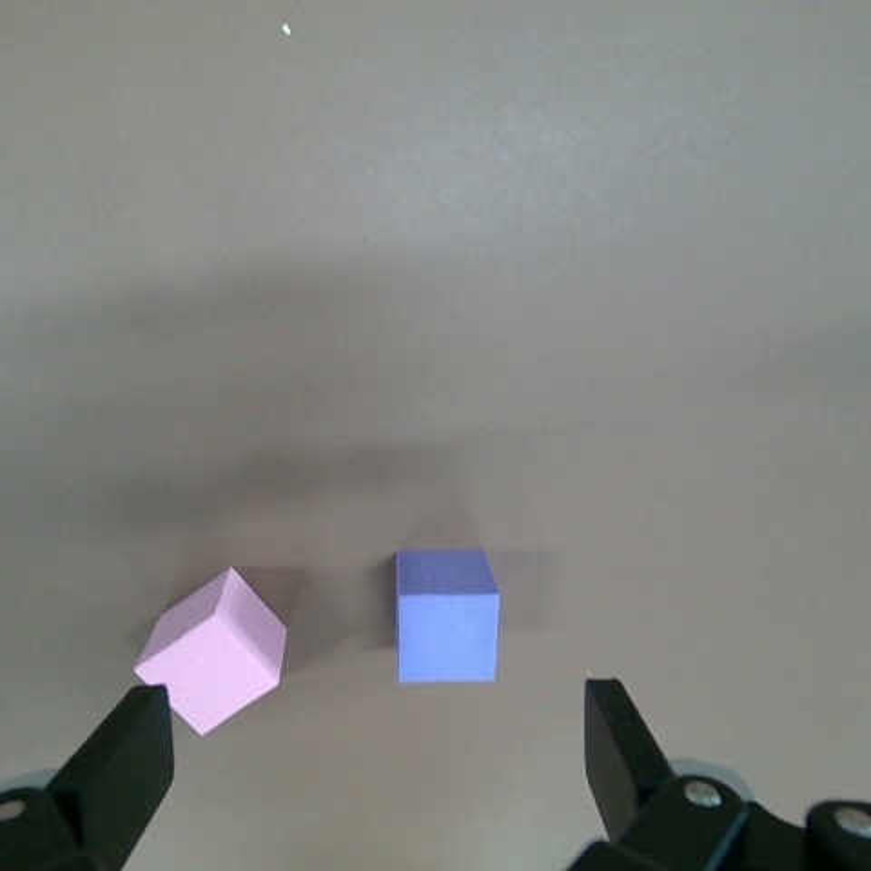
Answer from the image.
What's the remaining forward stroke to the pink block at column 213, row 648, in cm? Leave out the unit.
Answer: 23.5
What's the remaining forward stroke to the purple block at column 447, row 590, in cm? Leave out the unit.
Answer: 24.9
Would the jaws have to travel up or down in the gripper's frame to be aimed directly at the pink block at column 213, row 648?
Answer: down
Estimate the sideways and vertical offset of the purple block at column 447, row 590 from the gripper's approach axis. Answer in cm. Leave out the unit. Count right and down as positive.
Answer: (2.6, 6.0)
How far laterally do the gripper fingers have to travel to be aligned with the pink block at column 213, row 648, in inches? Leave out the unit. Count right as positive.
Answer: -4.3
